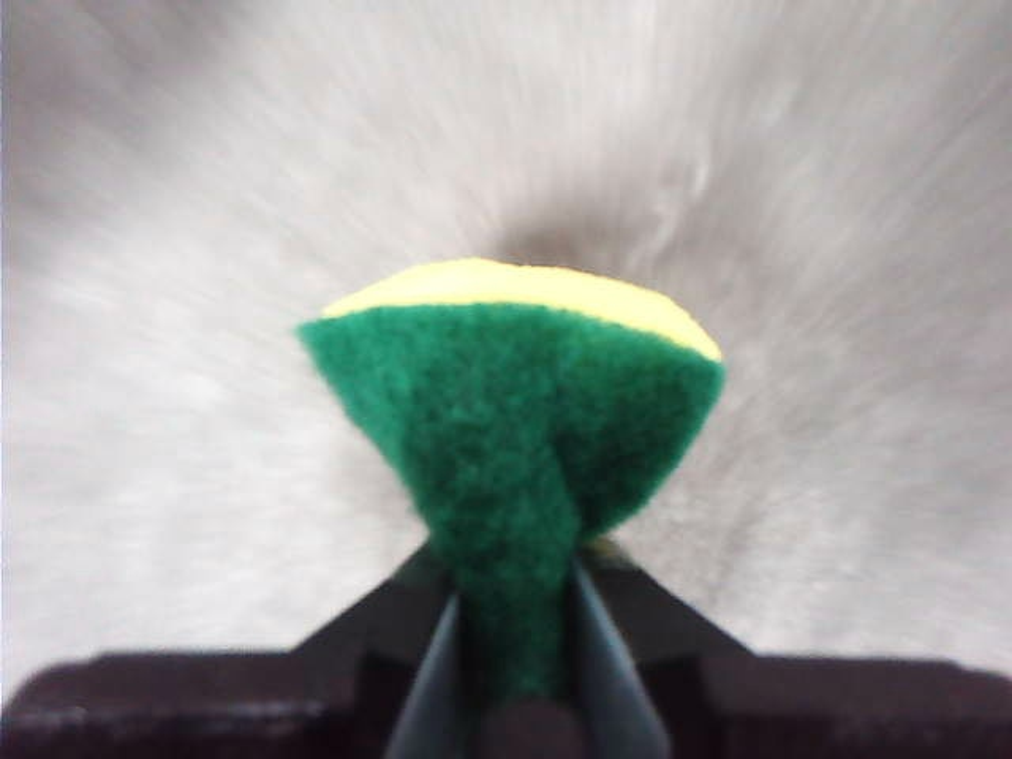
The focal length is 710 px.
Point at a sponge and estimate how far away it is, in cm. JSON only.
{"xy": [532, 399], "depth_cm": 10.5}
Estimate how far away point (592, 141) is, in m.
0.155
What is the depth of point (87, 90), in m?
0.161
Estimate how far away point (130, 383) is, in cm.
17.1
